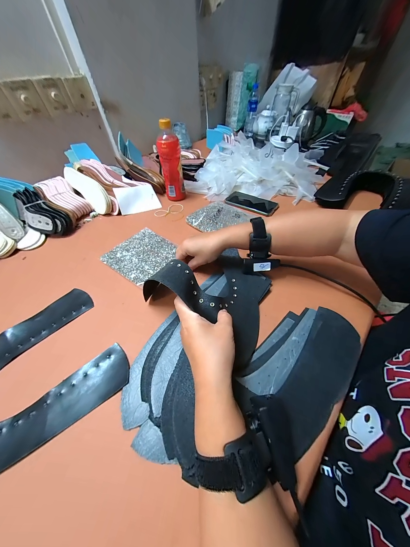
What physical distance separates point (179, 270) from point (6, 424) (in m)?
0.31

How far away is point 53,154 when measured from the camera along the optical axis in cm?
60.5

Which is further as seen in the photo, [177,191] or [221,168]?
[221,168]

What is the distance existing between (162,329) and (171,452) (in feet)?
0.51

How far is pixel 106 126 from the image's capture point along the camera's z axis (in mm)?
709

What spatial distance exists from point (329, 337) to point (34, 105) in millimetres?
981

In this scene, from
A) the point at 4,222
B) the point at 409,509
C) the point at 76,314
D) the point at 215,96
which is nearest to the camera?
the point at 409,509

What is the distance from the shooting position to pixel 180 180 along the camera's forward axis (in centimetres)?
56.3

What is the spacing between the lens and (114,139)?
0.75m

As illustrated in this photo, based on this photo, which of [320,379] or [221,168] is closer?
[320,379]

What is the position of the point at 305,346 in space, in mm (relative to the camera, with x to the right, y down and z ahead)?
(149, 108, 262)

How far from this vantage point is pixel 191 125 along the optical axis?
105.7cm

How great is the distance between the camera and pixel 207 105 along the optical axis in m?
0.95

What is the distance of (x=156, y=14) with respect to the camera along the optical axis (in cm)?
71.9

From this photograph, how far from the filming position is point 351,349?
0.27 metres

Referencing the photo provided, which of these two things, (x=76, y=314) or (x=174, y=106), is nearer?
(x=76, y=314)

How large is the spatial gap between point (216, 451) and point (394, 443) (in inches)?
7.14

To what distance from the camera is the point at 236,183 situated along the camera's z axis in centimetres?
61.5

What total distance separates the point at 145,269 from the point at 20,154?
60.9 cm

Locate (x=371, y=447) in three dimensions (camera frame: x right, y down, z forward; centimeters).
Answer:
(17.9, 18.7, 18.9)

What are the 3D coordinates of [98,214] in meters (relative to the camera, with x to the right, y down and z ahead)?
(-0.332, -0.183, 0.551)

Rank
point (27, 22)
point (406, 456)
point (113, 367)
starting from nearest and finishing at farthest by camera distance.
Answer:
point (406, 456), point (113, 367), point (27, 22)

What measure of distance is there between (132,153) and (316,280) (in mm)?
746
